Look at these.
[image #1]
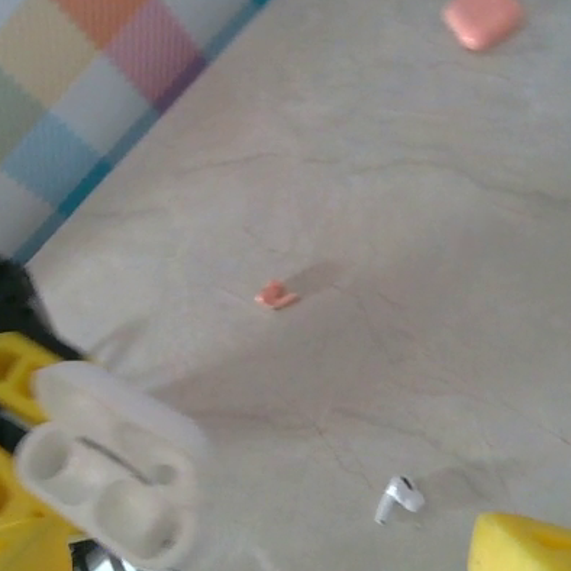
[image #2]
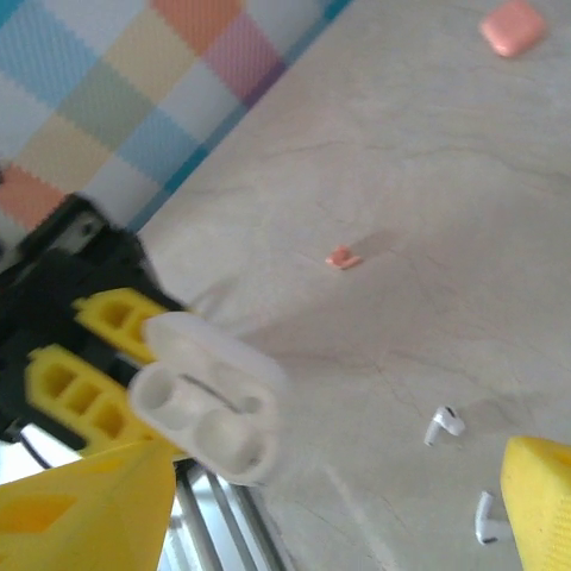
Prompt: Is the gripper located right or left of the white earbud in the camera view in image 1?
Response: left

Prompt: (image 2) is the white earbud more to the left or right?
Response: right

